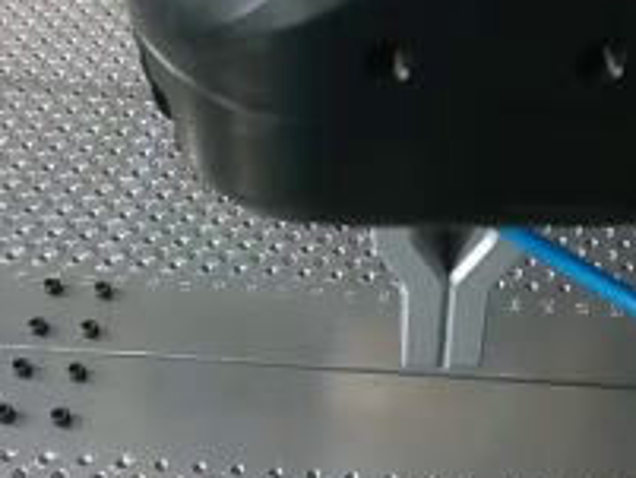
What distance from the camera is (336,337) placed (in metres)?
0.554

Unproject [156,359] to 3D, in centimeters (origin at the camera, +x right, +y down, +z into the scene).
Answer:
(-9.1, 6.8, 54.6)

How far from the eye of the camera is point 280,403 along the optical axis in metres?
0.524

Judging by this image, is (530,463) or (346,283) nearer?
(530,463)

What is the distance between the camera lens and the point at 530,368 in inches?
21.08

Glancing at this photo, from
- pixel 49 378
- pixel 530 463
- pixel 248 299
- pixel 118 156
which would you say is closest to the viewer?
pixel 530 463

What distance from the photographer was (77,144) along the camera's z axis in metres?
0.677

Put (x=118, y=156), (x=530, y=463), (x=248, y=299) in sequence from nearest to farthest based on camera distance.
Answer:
(x=530, y=463) → (x=248, y=299) → (x=118, y=156)

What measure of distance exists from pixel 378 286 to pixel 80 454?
0.643 ft

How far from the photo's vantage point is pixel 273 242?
0.609 metres

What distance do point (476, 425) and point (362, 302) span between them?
106 mm

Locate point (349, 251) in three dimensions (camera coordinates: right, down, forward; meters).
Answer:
(0.020, 0.008, 0.602)

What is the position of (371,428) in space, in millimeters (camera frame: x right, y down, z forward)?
(29, 102, 511)

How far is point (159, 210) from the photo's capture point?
63.0cm

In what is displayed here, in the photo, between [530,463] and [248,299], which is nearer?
[530,463]

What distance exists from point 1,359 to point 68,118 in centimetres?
21.1

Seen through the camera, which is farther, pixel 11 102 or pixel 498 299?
pixel 11 102

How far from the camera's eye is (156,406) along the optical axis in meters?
0.525

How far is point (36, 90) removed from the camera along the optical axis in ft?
2.355

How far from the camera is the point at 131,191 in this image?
0.644m

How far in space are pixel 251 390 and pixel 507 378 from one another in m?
0.144

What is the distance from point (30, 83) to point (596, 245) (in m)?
0.421

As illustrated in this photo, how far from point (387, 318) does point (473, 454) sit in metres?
0.102
